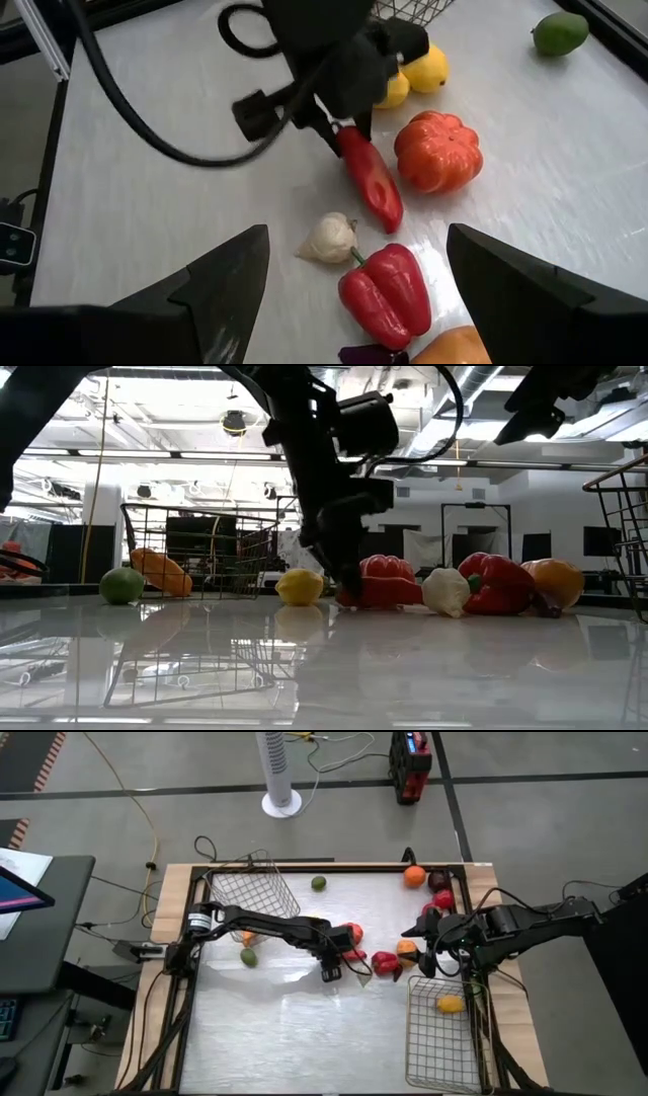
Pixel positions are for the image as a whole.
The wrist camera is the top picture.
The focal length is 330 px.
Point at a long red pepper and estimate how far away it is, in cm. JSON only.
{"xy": [370, 182], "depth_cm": 31.8}
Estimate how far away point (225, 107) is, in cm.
45.7
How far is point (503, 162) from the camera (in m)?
0.347
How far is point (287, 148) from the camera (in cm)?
40.3
